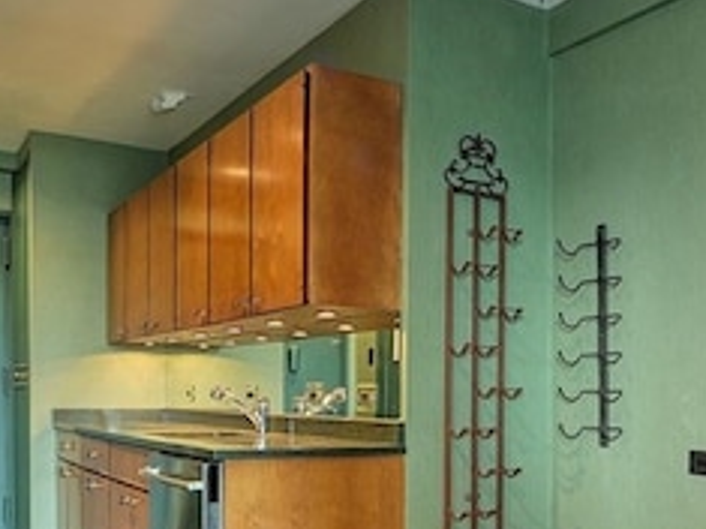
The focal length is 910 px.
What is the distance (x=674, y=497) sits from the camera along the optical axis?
2.78 m

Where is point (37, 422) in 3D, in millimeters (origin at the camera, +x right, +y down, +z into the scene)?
(-1797, 940, 5466)

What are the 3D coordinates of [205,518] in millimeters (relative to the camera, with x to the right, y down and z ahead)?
(-459, 811, 2876)

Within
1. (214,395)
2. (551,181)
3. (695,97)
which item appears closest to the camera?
(695,97)

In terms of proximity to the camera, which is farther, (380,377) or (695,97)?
(380,377)

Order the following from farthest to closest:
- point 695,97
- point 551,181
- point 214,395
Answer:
1. point 214,395
2. point 551,181
3. point 695,97

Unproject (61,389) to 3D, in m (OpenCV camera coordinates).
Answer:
(-1.69, 0.76, 5.57)

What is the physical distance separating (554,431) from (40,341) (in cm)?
342

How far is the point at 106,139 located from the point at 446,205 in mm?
3205

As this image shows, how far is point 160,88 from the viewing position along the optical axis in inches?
191

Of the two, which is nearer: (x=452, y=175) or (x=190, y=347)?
(x=452, y=175)

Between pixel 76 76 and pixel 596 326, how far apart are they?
2.84 metres

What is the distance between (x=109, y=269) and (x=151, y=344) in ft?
1.91

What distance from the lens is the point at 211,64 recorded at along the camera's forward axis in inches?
176

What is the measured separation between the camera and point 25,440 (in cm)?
556

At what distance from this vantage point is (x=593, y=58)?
3361mm

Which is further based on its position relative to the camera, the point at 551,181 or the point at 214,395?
the point at 214,395

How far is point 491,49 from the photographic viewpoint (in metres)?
3.45

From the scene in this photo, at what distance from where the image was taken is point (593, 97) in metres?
3.33

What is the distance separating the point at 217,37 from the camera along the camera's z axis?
13.5 feet

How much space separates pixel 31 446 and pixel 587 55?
3.84 meters

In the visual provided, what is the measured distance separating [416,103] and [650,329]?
3.71 feet

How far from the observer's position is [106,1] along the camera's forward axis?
3.81 metres
